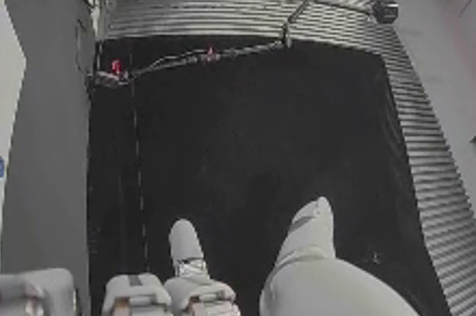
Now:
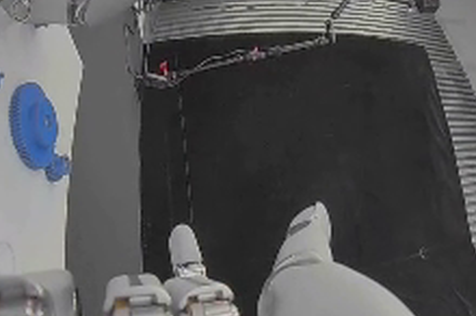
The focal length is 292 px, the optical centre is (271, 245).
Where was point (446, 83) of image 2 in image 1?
[402, 92]
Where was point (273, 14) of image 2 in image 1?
[230, 16]
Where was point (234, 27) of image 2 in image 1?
[190, 27]
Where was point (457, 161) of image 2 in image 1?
[411, 167]
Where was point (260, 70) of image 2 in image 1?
[215, 72]
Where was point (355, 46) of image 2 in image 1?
[312, 52]
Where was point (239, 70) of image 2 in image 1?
[193, 71]
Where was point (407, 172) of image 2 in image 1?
[361, 177]
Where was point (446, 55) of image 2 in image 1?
[403, 65]
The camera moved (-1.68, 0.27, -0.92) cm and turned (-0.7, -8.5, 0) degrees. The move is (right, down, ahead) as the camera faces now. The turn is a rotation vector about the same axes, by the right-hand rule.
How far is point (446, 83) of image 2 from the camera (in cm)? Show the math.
Same point in image 1: (402, 92)
Lens distortion: too large to triangulate
Estimated depth ≈ 136.5 cm
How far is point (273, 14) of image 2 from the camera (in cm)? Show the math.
Same point in image 1: (230, 16)
Lens distortion: too large to triangulate
Estimated depth ≈ 110.7 cm
